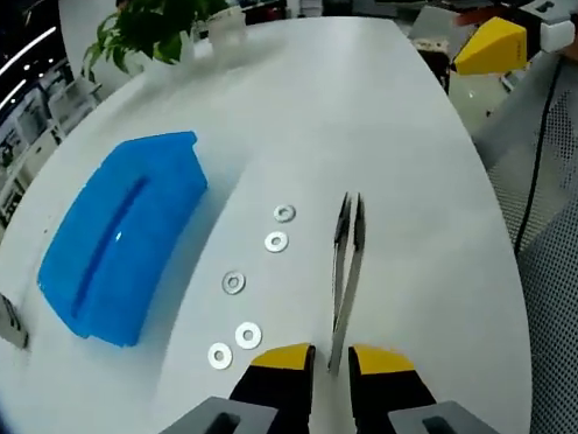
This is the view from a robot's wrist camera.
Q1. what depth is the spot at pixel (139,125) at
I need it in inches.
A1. Somewhere near 14.6 inches.

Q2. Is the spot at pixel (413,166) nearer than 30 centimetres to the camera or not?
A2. yes

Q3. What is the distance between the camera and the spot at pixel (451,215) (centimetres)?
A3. Estimated at 15.8 centimetres.

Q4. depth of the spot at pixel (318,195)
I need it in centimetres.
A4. The camera is 19.0 centimetres from the spot at pixel (318,195).

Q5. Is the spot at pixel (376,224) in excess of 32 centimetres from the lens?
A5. no

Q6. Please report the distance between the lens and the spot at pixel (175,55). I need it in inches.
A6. Around 16.1 inches.

